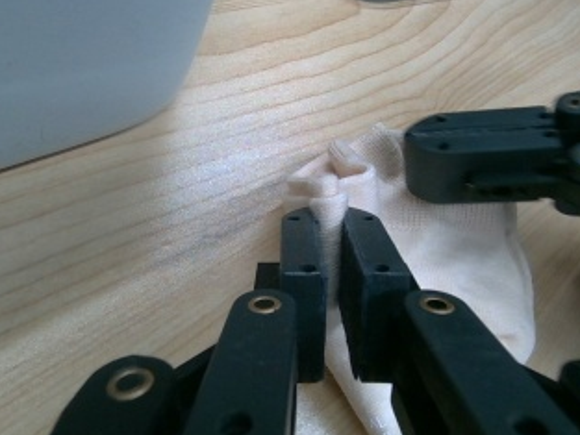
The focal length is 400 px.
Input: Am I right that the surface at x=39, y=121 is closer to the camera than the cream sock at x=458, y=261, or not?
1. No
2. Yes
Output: 2.
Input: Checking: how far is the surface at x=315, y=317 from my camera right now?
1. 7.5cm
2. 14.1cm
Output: 1.
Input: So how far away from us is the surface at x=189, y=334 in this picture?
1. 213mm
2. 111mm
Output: 2.
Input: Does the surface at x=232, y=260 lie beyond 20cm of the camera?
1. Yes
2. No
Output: 2.
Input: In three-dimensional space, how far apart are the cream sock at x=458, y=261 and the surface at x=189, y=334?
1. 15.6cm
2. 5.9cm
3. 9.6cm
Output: 3.
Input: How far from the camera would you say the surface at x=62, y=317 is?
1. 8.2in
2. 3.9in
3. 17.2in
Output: 2.
